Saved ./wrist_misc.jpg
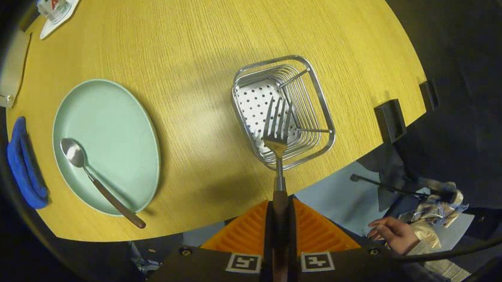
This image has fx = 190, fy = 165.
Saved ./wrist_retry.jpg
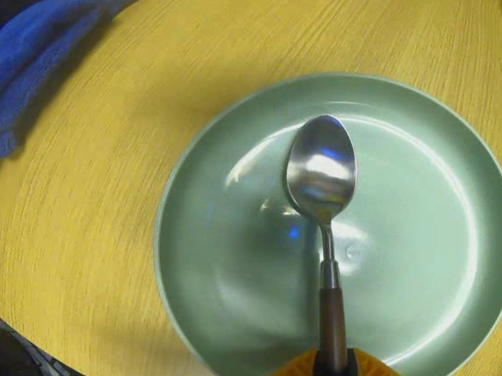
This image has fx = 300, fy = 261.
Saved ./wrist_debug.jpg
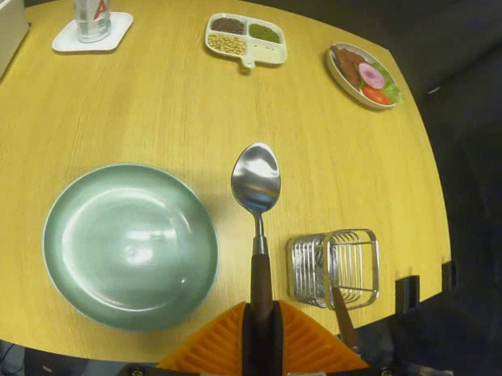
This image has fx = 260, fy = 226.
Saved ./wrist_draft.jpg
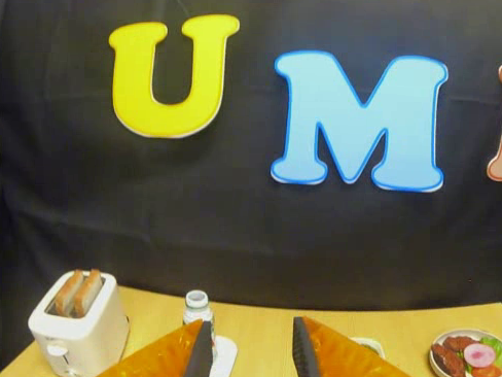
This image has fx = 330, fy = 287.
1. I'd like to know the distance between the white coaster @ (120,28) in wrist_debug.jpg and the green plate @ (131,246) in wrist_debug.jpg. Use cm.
44.1 cm
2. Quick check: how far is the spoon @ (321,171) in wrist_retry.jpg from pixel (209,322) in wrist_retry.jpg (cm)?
10.9 cm
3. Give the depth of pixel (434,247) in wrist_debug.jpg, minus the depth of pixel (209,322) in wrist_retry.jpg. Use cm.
33.4 cm
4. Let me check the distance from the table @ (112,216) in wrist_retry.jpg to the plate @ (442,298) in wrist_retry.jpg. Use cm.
21.1 cm
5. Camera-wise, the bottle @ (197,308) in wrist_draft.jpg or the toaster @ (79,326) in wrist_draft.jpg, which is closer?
The toaster
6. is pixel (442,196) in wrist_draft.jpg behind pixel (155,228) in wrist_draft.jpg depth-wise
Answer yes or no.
No
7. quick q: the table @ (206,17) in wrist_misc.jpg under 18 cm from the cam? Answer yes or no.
No
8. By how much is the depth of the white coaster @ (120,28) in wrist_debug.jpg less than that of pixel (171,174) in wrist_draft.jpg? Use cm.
30.1 cm
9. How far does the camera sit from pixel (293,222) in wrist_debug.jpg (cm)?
36.6 cm
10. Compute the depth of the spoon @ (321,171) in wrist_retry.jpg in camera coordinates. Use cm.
15.1 cm
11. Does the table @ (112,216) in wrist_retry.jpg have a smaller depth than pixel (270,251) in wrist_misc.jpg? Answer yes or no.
No
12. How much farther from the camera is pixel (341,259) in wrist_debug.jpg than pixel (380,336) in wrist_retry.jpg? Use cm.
22.5 cm
